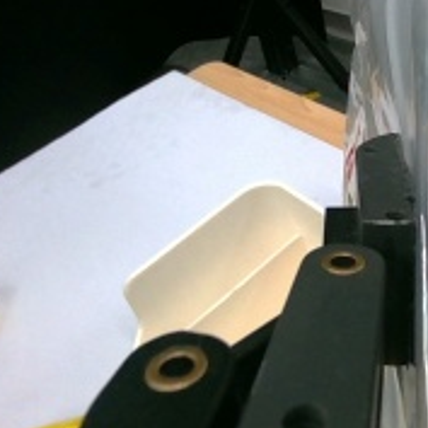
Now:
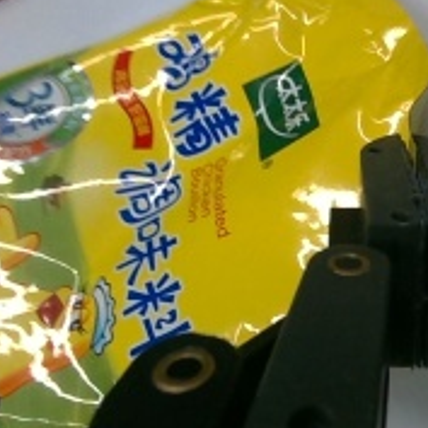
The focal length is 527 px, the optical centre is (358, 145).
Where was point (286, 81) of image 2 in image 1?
out of view
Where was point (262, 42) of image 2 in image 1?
out of view
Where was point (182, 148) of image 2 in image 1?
out of view
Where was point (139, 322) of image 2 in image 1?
out of view
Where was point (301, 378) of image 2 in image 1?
on the gripper
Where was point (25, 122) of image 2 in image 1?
out of view
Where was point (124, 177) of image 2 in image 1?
out of view
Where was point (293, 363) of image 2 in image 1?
on the gripper
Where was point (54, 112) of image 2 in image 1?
out of view
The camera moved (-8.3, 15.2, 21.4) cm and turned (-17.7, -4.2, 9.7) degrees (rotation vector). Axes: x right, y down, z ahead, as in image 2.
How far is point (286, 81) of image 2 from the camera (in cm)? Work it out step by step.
Same point in image 1: out of view, so can't triangulate
Estimated depth: about 15.8 cm
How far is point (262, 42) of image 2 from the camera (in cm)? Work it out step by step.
Same point in image 1: out of view, so can't triangulate
Estimated depth: about 16.6 cm
